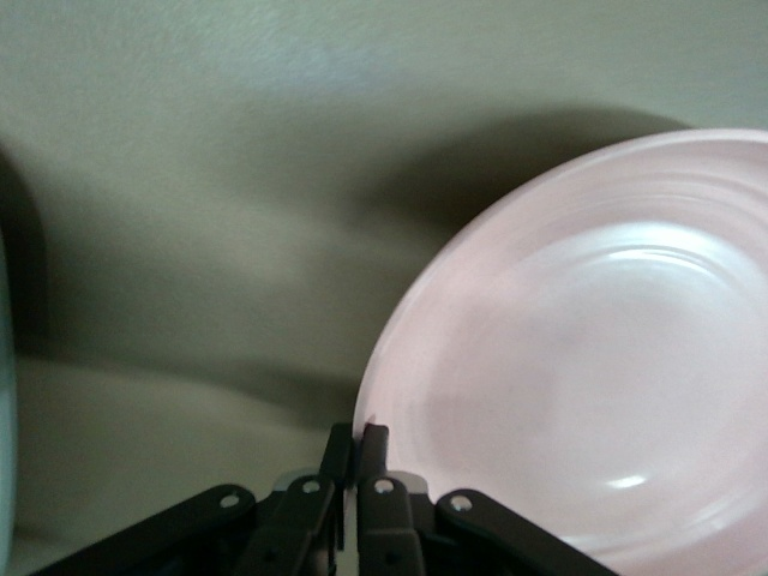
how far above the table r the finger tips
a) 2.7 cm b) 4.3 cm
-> a
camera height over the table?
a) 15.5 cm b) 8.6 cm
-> a
